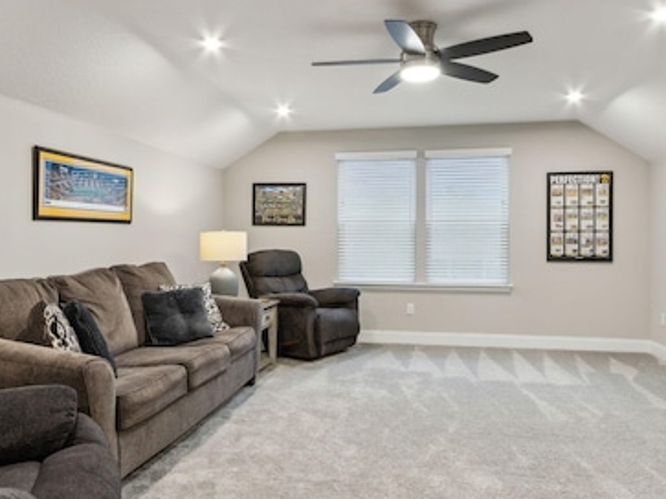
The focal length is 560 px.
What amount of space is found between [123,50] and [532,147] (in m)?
4.42

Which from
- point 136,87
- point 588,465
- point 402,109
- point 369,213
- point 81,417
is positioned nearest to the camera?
point 81,417

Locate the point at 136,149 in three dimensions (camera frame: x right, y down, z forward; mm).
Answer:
(-1717, -873, 4901)

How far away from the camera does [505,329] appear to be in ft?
20.7

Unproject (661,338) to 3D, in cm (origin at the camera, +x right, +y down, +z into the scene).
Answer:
(332, 90, 574)

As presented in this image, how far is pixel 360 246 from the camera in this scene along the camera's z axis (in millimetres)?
6678

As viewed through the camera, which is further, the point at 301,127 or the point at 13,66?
the point at 301,127

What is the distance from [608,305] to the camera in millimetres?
6104

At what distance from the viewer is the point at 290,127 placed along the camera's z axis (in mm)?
6466

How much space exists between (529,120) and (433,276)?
6.52 feet

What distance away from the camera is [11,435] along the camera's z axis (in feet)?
6.12

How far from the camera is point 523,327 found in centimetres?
627

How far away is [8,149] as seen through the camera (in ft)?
11.3

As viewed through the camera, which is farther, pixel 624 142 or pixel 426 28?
pixel 624 142

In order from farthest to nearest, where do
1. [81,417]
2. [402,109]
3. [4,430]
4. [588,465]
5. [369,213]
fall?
[369,213]
[402,109]
[588,465]
[81,417]
[4,430]

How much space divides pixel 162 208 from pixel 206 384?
2.30 metres

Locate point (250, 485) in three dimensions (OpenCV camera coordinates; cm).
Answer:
(-41, 117, 278)

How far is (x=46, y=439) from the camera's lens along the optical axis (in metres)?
1.93

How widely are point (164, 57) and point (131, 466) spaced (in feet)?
8.81

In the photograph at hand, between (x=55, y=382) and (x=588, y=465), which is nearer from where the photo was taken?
(x=55, y=382)

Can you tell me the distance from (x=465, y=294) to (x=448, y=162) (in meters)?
1.52

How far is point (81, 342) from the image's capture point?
3050 millimetres

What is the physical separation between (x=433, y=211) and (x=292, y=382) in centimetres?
279
